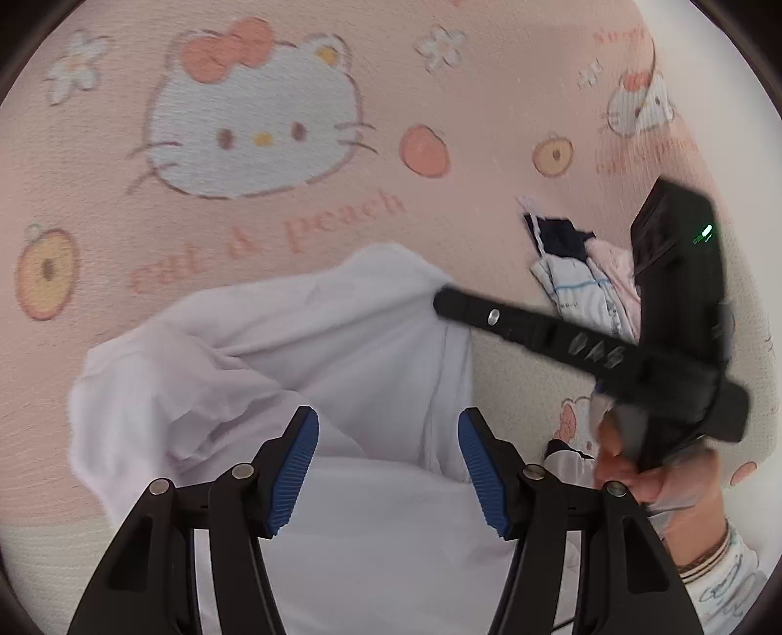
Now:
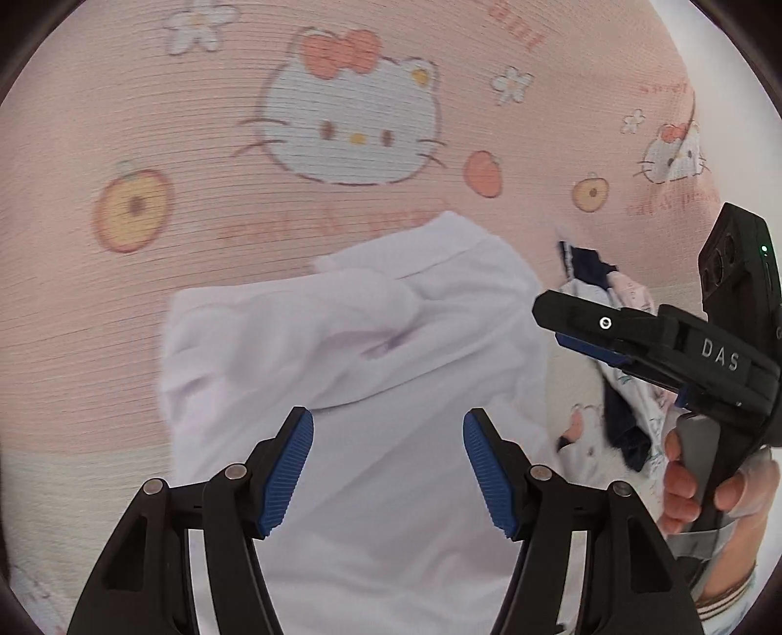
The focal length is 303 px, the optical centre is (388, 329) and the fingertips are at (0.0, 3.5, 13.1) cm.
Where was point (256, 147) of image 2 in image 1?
[149, 177]
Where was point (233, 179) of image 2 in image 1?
[131, 219]
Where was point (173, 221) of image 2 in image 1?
[82, 278]
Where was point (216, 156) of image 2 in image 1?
[111, 197]
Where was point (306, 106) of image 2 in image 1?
[197, 118]
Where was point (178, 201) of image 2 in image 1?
[83, 256]
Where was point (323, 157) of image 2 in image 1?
[226, 170]
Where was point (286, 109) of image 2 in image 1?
[174, 126]
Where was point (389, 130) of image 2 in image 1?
[300, 122]
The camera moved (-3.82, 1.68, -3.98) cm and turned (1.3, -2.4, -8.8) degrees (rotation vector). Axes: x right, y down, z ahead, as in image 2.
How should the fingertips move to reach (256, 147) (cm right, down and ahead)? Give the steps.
Same point in image 1: (149, 177)
Lens distortion: too large to triangulate
Depth: about 19.4 cm
Right of the camera: about -10.6 cm
Down from the camera: about -14.6 cm
From the fingertips = (right, down, depth) - fingertips = (-10.6, -14.6, 19.4) - (0.0, 3.5, 13.1) = (-10.6, -18.1, 6.3) cm
Between the fingers? no
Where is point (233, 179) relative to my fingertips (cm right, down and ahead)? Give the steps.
Same point in image 1: (131, 219)
Lens distortion: too large to triangulate
Depth: about 19.2 cm
Right of the camera: about -12.0 cm
Down from the camera: about -11.6 cm
From the fingertips = (right, down, depth) - fingertips = (-12.0, -11.6, 19.2) - (0.0, 3.5, 13.1) = (-12.0, -15.1, 6.1) cm
Between the fingers? no
